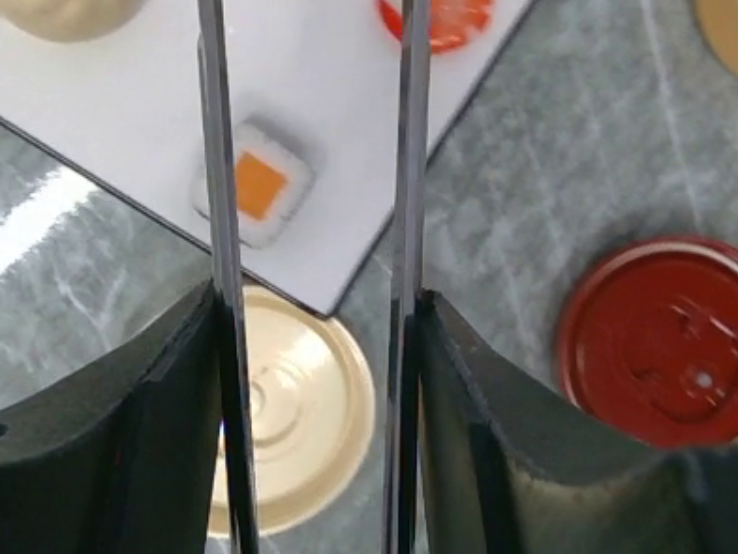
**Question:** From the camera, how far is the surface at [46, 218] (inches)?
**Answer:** 12.2 inches

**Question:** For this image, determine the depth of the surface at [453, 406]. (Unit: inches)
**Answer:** 3.6 inches

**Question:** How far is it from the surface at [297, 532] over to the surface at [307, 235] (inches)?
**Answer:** 6.0 inches

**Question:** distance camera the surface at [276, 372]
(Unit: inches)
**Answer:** 13.4 inches

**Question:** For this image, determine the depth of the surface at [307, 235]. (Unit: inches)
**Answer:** 12.4 inches

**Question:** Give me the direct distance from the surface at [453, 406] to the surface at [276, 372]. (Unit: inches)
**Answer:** 10.0 inches

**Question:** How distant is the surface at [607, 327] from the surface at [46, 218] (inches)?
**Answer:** 10.3 inches

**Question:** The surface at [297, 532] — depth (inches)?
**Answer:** 14.5 inches

